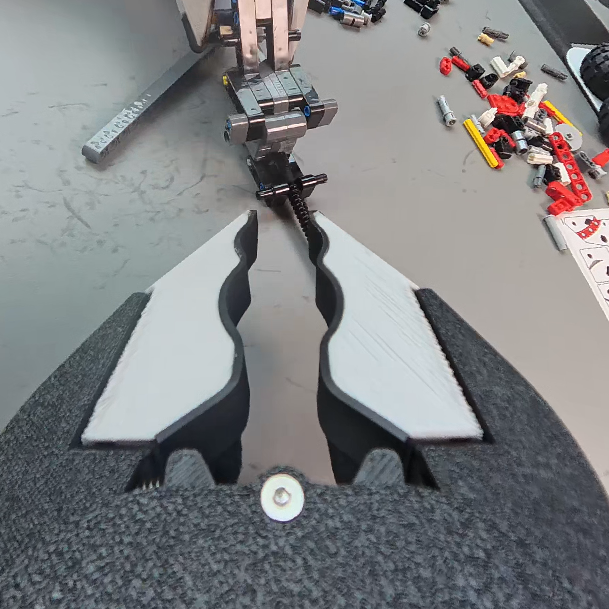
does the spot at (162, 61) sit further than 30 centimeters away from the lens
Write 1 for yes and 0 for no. 0
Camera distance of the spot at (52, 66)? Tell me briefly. The spot at (52, 66) sits 17.1 centimeters from the camera.
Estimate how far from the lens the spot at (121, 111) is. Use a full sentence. The camera's distance to the spot at (121, 111) comes out to 17.0 centimeters.
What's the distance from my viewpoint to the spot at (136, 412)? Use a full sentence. The estimated depth of the spot at (136, 412) from the camera is 6.9 centimeters.
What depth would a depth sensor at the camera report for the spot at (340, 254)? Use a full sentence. In camera coordinates, the spot at (340, 254) has a depth of 10.9 centimeters.
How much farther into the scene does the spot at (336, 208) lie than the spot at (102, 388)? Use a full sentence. Taking the spot at (102, 388) as the reference, the spot at (336, 208) is farther away by 13.1 centimeters.
